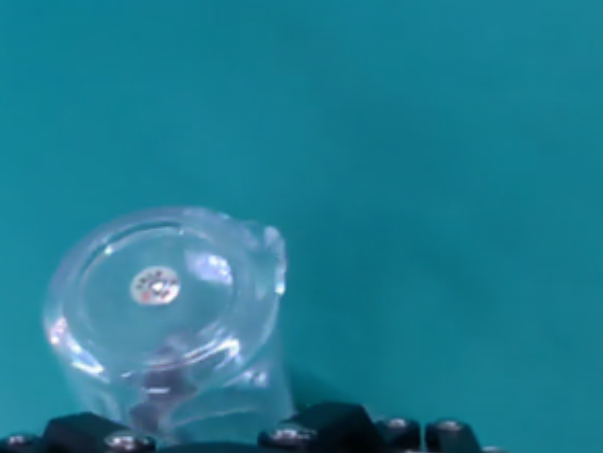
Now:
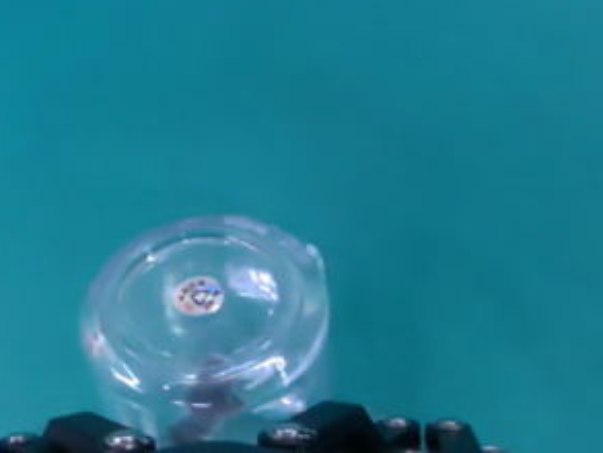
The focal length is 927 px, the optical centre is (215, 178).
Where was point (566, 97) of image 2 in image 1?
[529, 83]
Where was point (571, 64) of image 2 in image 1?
[534, 51]
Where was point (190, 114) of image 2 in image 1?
[163, 94]
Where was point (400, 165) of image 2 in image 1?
[366, 147]
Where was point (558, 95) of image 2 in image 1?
[521, 81]
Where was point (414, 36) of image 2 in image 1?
[383, 20]
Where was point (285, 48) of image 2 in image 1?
[256, 30]
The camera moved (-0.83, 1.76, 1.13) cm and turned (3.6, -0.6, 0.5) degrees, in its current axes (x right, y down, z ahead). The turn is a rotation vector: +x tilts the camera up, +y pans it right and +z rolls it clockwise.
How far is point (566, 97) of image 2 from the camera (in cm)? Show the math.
In image 1: (529, 83)
Lens distortion: small
Corrected for the turn = (529, 83) rotated by (-3.6, 0.6, -0.5) degrees = (538, 139)
Disparity in y = 139 - 97 = 42 px
Pixels from centre = 139 - 178 = -39 px
Depth = (focal length * move down - pixels from centre * move ahead) / disparity = (927 * 1.76 - (-39) * 1.13) / 42 = (1631.52 - (-44.07)) / 42 = 1675.59 / 42 = 39.9 cm
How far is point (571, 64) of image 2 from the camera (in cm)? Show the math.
In image 1: (534, 51)
Lens distortion: small
Corrected for the turn = (534, 51) rotated by (-3.6, 0.6, -0.5) degrees = (542, 107)
Disparity in y = 107 - 64 = 43 px
Pixels from centre = 107 - 178 = -71 px
Depth = (focal length * move down - pixels from centre * move ahead) / disparity = (927 * 1.76 - (-71) * 1.13) / 43 = (1631.52 - (-80.23)) / 43 = 1711.75 / 43 = 39.8 cm
